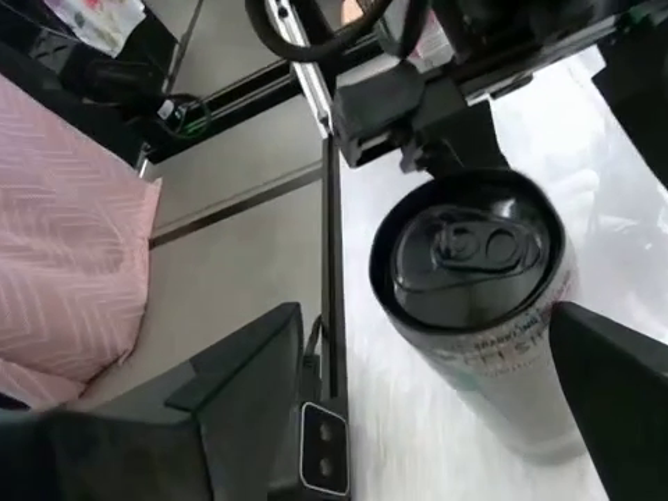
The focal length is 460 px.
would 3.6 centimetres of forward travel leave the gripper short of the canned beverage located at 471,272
No
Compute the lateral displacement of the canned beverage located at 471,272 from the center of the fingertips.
Right: 1.2 centimetres
